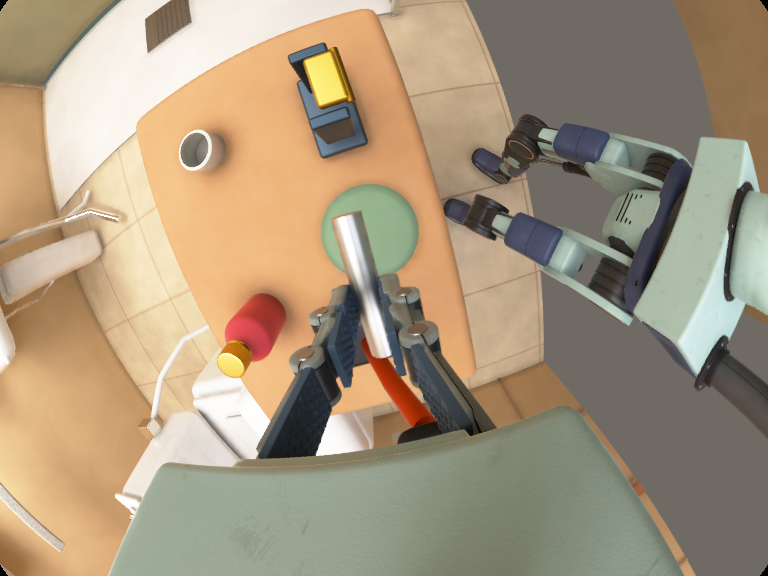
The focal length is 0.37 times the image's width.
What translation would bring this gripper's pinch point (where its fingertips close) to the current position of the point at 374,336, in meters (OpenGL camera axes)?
(0.003, -0.020, -0.021)

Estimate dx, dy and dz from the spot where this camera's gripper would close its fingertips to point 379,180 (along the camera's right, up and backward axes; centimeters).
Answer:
(0.4, 14.4, -16.2)

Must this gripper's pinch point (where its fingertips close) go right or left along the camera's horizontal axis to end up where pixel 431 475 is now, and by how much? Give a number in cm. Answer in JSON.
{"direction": "right", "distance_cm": 1.7}

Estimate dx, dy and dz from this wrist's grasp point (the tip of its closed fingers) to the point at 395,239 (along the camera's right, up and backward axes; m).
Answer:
(0.024, 0.073, -0.178)

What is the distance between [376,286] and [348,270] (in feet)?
0.067

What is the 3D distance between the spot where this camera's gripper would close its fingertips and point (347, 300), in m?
0.014

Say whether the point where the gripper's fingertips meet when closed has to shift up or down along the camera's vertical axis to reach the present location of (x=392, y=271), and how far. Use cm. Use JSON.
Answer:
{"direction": "up", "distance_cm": 3.4}

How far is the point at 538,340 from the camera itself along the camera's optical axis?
140.4 centimetres

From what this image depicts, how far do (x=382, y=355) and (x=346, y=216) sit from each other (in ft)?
0.321

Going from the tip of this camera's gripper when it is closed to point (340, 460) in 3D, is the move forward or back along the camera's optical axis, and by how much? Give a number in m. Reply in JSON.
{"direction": "back", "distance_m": 0.121}

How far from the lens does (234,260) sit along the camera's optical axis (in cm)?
35.5

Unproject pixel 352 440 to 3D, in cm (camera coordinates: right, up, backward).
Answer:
(-9.9, -48.0, -80.8)

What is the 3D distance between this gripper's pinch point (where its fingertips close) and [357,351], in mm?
196

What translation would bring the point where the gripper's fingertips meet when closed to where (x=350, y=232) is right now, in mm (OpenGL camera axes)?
(-10, 46, 5)

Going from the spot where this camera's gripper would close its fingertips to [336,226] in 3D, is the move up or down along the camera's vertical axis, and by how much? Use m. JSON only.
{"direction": "up", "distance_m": 0.050}

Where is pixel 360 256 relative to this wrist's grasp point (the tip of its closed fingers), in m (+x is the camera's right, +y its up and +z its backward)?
(-0.005, 0.032, -0.001)

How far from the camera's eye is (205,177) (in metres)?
0.311

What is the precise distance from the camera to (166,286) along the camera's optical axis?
1169mm

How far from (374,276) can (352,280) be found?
0.046ft

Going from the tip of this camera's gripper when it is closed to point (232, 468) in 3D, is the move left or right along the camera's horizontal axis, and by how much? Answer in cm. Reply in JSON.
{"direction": "left", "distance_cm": 2.1}
